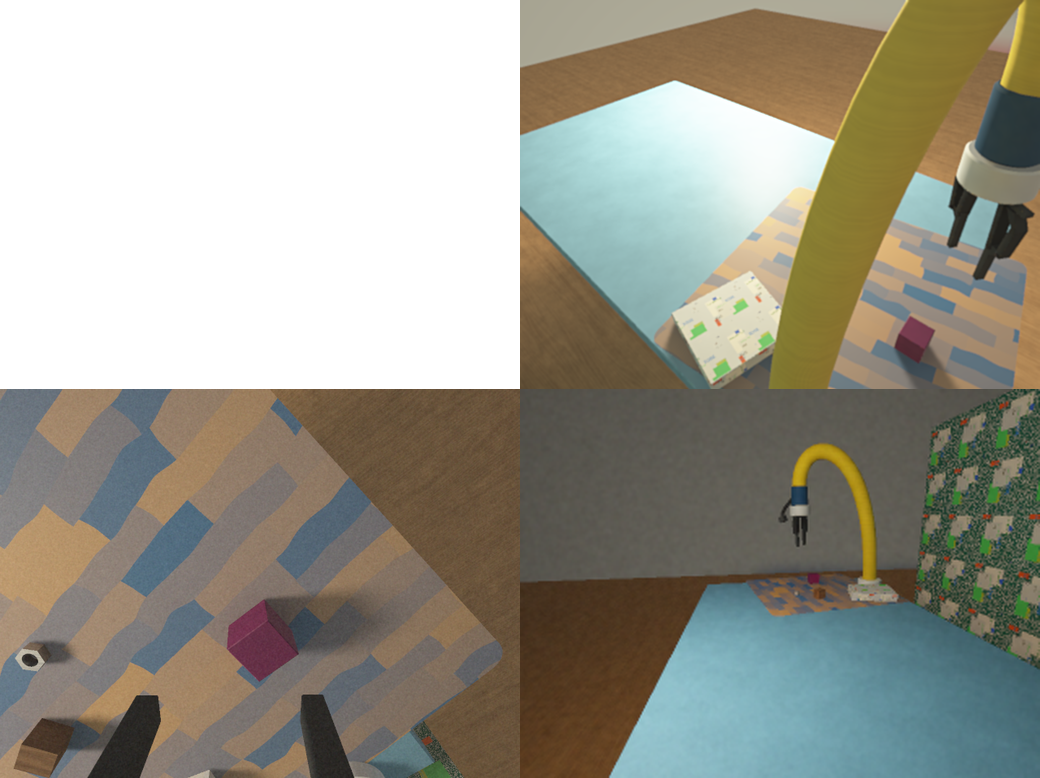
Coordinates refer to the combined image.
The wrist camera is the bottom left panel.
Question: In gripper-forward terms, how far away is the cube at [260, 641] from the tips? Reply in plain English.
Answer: Depth-wise, along the approach, the cube at [260, 641] lies in front of the fingers by 4.4 in.

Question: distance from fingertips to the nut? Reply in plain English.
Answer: The nut sits 9.2 in from the gripper's fingertips.

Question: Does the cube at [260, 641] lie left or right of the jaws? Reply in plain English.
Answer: From the hand's current position, the cube at [260, 641] is to the right.

